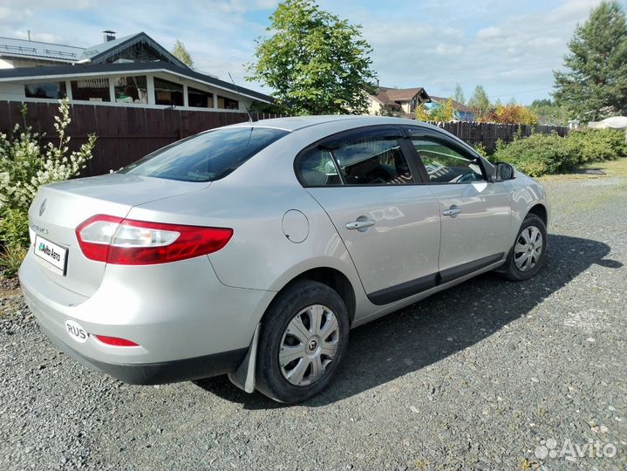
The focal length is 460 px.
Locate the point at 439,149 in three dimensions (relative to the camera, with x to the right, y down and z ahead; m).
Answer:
(1.06, -0.72, 3.88)

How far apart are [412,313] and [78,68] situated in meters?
12.2

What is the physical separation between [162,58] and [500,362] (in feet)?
78.8

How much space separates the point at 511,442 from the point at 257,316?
1.46m

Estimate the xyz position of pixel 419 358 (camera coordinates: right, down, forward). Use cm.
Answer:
(75, 86, 325)

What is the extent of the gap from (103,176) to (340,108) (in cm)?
1146

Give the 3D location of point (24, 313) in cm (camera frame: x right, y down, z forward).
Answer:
(-250, 68, 400)

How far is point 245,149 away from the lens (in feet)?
9.32

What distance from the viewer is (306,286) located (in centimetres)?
264

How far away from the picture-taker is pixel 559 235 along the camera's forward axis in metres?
6.66

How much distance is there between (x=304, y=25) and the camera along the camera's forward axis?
1323 cm

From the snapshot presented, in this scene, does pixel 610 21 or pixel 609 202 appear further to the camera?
pixel 610 21

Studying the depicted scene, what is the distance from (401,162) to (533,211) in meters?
2.13

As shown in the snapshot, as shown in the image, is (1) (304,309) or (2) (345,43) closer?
(1) (304,309)

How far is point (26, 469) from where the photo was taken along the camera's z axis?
222 cm

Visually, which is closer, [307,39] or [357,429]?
[357,429]

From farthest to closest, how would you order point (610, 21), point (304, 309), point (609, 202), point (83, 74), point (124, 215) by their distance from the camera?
point (610, 21) > point (83, 74) > point (609, 202) > point (304, 309) > point (124, 215)

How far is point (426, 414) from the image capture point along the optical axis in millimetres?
2611

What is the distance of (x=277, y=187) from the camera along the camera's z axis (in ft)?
8.60

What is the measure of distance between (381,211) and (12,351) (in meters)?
2.87

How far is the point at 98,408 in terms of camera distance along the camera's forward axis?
8.91 feet

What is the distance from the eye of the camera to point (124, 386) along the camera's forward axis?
9.65 ft

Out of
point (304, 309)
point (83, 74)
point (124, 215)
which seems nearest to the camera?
point (124, 215)
